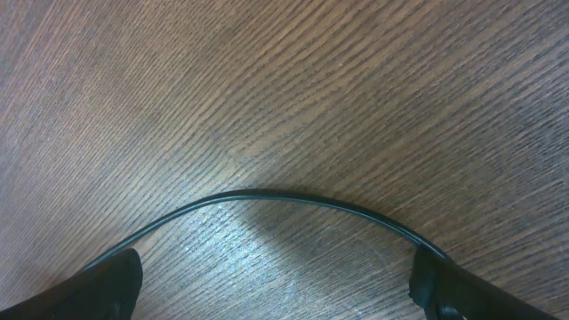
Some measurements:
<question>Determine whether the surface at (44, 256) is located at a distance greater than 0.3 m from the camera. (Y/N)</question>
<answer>N</answer>
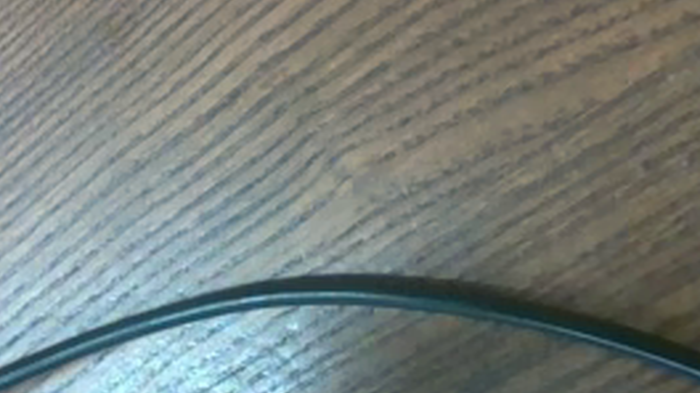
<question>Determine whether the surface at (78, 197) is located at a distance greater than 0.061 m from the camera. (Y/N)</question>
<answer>Y</answer>
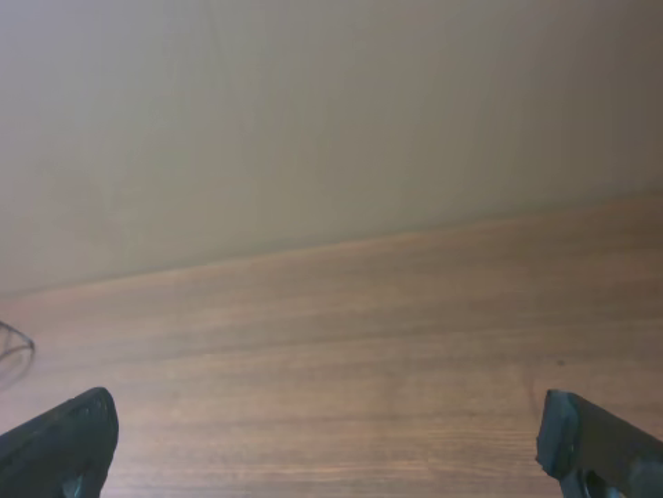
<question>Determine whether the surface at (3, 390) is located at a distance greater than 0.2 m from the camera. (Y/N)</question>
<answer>Y</answer>
